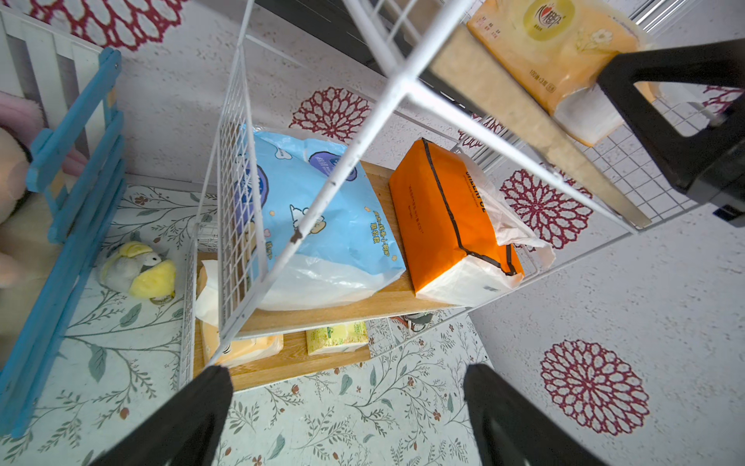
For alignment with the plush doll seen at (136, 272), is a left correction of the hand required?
Yes.

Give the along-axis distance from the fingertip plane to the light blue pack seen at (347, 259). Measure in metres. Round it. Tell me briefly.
0.08 meters from the fingertips.

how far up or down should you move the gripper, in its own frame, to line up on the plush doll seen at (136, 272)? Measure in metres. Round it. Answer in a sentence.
It's 0.10 meters down.

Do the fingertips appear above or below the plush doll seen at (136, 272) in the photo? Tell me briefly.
In the photo, the fingertips are below the plush doll seen at (136, 272).

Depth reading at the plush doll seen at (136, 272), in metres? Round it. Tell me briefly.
0.31 meters from the camera.

